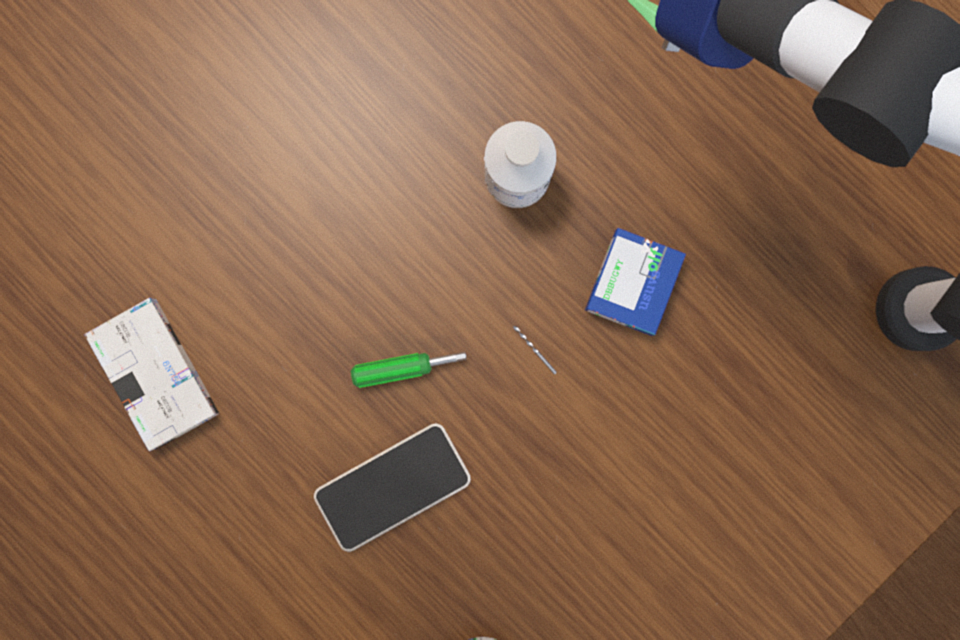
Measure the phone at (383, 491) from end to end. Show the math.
True size: about 14.5 cm
Opposite edges: (328, 523), (456, 451)
Size in pixels = sqrt((456 - 328)^2 + (523 - 451)^2) = 147 px
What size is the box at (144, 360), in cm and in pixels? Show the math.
True size: about 13.1 cm
Opposite edges: (119, 315), (184, 432)
Size in pixels = sqrt((184 - 119)^2 + (432 - 315)^2) = 134 px
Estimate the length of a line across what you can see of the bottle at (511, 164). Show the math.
True size: about 6.3 cm
Opposite edges: (485, 164), (554, 164)
Size in pixels = 554 - 485 = 69 px
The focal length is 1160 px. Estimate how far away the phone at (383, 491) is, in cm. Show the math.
Depth = focal length * true size / size in pixels = 1160 * 14.5 / 147 = 114.4 cm
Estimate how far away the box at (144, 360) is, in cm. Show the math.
Depth = focal length * true size / size in pixels = 1160 * 13.1 / 134 = 113.4 cm
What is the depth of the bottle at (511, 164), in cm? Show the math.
Depth = focal length * true size / size in pixels = 1160 * 6.3 / 69 = 105.9 cm
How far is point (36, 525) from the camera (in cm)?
114.9
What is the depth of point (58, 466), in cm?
115.1
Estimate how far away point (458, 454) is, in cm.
114.7
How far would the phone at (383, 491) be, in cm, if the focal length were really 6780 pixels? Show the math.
Depth = focal length * true size / size in pixels = 6780 * 14.5 / 147 = 668.8 cm
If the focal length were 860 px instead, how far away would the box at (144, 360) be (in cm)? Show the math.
Depth = focal length * true size / size in pixels = 860 * 13.1 / 134 = 84.1 cm
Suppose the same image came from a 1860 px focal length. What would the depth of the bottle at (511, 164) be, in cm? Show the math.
Depth = focal length * true size / size in pixels = 1860 * 6.3 / 69 = 169.8 cm
